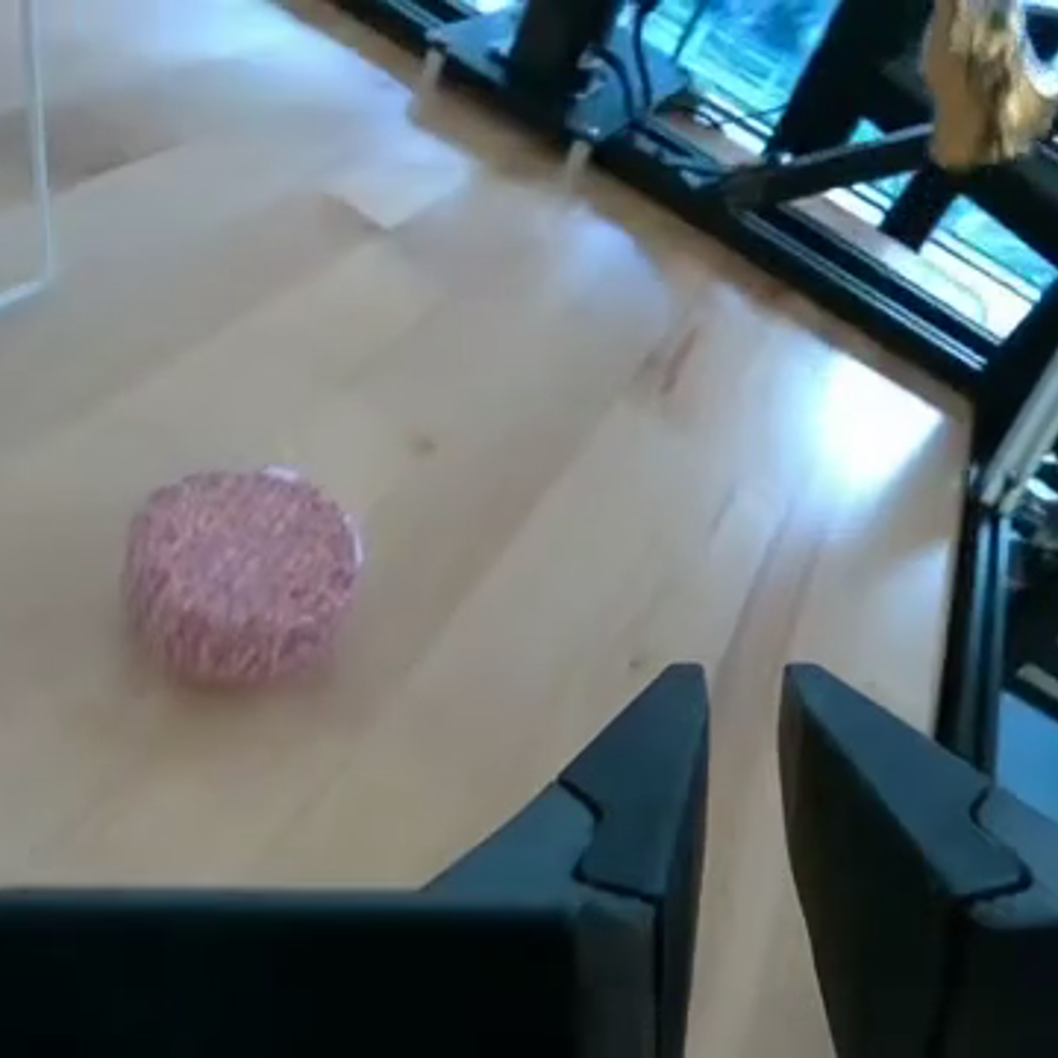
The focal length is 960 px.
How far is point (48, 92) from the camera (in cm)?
42.6
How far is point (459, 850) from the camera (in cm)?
27.7
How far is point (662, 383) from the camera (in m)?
0.484
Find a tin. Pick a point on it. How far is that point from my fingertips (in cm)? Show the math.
Where the fingertips would meet: at (737, 704), depth ≈ 11.0 cm
Tin: at (242, 574), depth ≈ 26.3 cm
Forward = object depth - fingertip depth = 26.3 - 11.0 = 15.3 cm
Right of the fingertips ≈ -12.3 cm
Down from the fingertips ≈ -0.9 cm
Straight-line distance = √(forward² + right² + down²) = √(15.3² + (-12.3)² + (-0.9)²) = 19.7 cm
